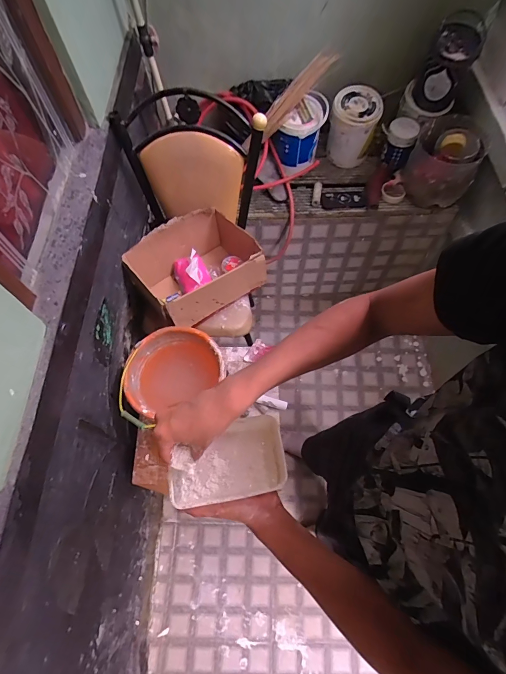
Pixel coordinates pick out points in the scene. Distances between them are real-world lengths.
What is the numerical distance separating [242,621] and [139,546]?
482mm

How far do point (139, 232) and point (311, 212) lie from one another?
2.110ft

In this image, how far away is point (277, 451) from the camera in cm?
51.0

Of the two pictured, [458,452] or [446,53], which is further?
[446,53]

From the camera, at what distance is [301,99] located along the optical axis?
48.60 inches

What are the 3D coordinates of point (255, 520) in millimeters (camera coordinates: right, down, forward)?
(4, 257, 448)

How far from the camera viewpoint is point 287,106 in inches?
48.84

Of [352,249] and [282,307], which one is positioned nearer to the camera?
[352,249]

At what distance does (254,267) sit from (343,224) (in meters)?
0.518

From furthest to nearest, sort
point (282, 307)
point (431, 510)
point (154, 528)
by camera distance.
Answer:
point (282, 307) → point (154, 528) → point (431, 510)

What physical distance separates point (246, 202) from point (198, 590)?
4.756ft

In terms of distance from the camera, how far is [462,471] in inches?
11.18

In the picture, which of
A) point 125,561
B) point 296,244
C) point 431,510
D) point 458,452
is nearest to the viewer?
point 458,452

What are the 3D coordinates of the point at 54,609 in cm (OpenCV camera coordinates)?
(-40.7, 56.3, 66.2)

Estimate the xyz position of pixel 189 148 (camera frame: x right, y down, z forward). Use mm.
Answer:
(-184, -552, 1078)

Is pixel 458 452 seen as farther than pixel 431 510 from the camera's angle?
No

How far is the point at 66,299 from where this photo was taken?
73.5cm

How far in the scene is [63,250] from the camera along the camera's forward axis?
786 millimetres

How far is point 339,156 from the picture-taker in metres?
1.438

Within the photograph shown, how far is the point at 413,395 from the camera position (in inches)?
60.80

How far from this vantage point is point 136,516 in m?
1.125

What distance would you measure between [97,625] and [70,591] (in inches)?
8.83

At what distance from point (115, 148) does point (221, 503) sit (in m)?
0.982
